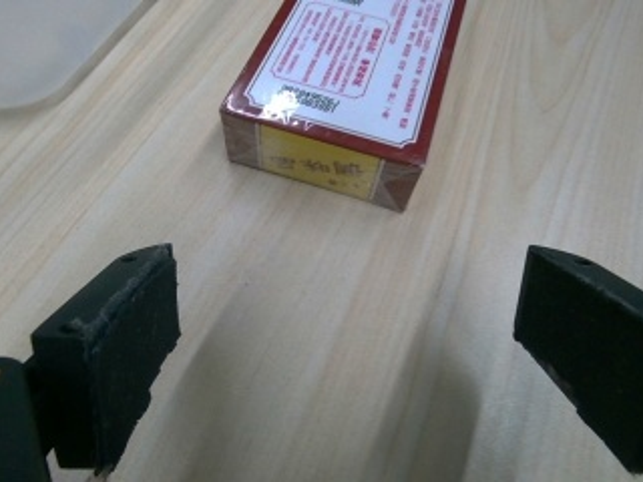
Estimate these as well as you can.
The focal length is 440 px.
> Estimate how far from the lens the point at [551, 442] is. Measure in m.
Depth: 0.11 m.
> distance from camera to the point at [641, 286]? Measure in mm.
Depth: 134 mm.
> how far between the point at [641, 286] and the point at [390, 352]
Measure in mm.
It's about 82 mm.
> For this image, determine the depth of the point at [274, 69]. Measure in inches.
Close to 5 in.
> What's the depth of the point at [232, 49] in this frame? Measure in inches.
7 in, roughly.
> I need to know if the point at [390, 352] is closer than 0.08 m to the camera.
no
